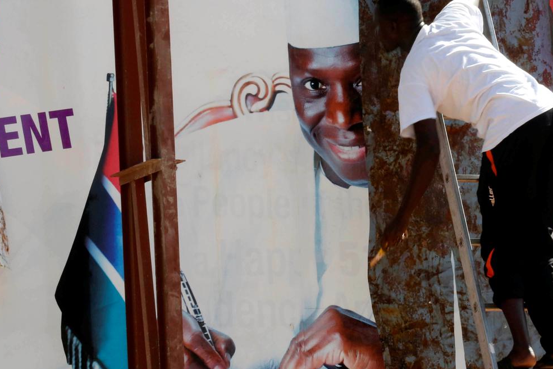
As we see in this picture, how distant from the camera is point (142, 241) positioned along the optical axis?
9464 millimetres

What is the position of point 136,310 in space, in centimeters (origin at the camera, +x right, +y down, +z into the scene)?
(-61, 55, 940)

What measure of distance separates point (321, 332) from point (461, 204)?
993 mm

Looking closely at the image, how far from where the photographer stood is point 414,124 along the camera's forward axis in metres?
9.87

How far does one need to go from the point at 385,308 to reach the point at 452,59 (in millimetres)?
1626

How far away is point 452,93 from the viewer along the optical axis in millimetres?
9903

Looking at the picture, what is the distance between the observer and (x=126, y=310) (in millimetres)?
9588

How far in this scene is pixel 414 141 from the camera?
36.1 feet

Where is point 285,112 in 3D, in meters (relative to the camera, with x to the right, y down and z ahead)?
(0.04, -0.36, 10.82)

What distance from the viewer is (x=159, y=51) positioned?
30.7ft

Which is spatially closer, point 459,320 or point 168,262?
point 168,262

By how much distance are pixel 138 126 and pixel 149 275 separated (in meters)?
0.67

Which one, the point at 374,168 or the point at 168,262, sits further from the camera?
the point at 374,168

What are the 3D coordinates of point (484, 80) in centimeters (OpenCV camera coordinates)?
(92, -46, 962)

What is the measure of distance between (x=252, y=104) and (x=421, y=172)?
1.10 meters

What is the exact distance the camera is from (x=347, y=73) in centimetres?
1108

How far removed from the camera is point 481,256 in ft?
33.6

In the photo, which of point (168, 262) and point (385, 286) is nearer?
point (168, 262)

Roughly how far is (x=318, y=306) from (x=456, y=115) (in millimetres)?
1216

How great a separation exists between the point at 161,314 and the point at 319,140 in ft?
6.72

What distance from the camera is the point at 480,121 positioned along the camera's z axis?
9.75 m
